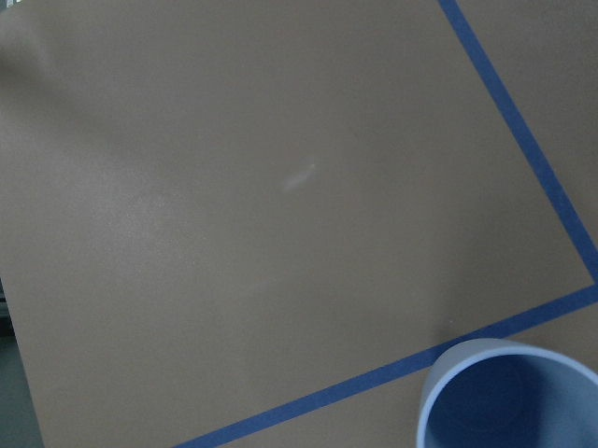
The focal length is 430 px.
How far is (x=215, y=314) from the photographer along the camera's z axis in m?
0.307

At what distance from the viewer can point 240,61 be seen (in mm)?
326

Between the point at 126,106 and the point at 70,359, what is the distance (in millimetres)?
200

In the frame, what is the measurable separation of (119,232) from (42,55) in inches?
6.92

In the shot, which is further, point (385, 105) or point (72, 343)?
point (72, 343)

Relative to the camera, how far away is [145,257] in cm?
32.5

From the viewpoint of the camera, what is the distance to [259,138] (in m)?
0.315

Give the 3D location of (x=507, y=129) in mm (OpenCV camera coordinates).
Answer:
(133, -62, 277)

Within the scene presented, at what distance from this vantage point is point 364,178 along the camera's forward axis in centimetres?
29.4

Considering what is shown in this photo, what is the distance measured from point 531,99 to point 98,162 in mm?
315

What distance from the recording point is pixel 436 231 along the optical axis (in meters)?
0.280

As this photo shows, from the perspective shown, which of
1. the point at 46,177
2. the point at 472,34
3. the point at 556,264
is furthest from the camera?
the point at 46,177

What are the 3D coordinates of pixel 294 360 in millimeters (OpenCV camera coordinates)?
(-3, 90, 291)

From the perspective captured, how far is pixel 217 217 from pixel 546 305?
0.222 meters

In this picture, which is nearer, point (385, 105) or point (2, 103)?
point (385, 105)

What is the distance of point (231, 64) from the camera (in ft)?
1.074

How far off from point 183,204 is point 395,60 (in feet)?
0.600

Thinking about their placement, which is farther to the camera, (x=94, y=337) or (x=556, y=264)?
(x=94, y=337)

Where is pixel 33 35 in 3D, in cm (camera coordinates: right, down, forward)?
(-23.1, -16.7, 37.5)

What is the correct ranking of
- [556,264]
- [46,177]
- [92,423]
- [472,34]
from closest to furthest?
[556,264]
[472,34]
[92,423]
[46,177]

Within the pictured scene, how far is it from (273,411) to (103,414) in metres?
0.130

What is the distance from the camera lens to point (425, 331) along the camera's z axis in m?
0.274

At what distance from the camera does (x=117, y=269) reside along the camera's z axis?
32.9cm
